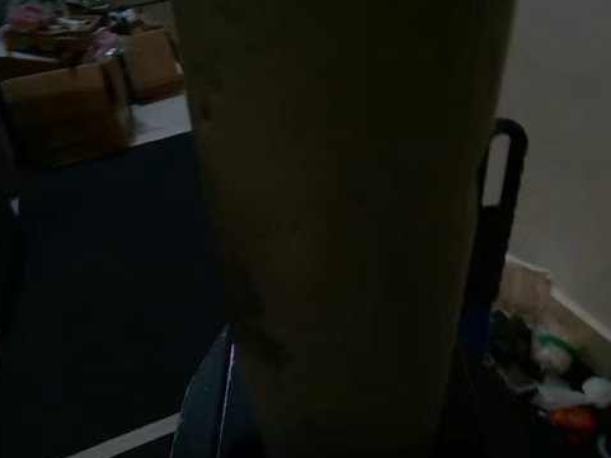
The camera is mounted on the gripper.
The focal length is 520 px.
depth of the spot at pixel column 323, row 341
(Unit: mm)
63mm

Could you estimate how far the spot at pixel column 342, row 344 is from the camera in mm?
63mm

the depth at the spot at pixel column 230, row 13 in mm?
51mm

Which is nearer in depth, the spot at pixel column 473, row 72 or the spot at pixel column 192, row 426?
The spot at pixel column 473, row 72

